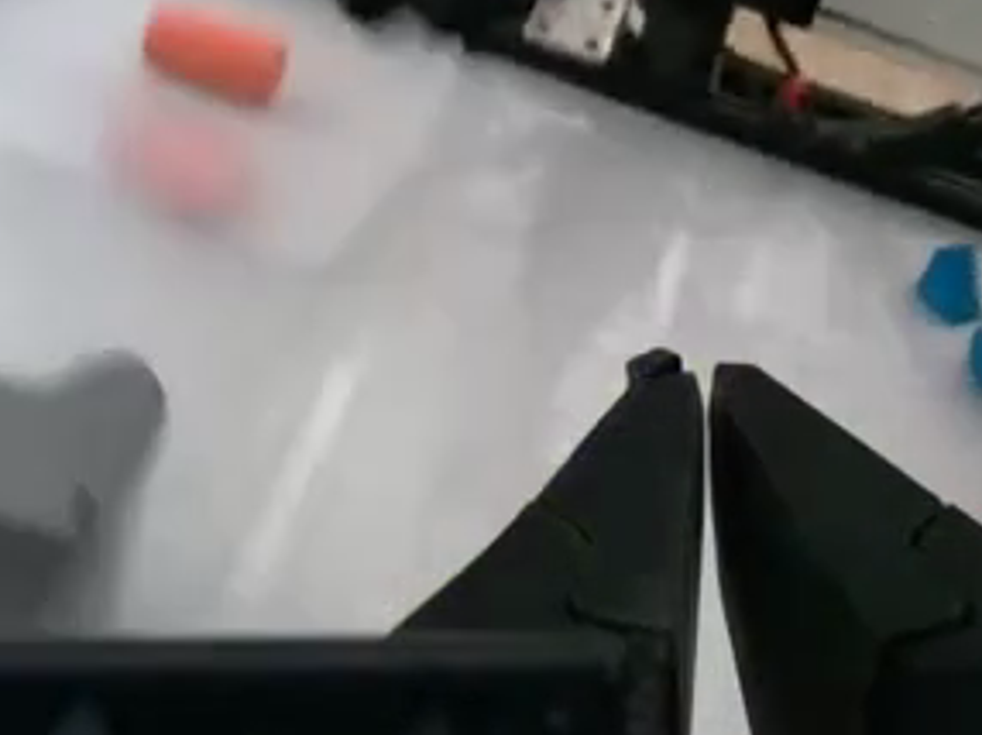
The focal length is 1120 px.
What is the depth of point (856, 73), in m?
0.700
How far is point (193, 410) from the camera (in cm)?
39.6
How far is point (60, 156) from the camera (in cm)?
46.8
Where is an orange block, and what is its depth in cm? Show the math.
Pixel: (214, 56)
Endpoints: (144, 25), (283, 76)
Span in pixels = √((283 - 144)² + (76 - 25)²) = 148 px
Actual span ≈ 6.6 cm
Distance from the camera = focal length × actual span / span in pixels = 1120 × 6.6 / 148 = 49.9 cm
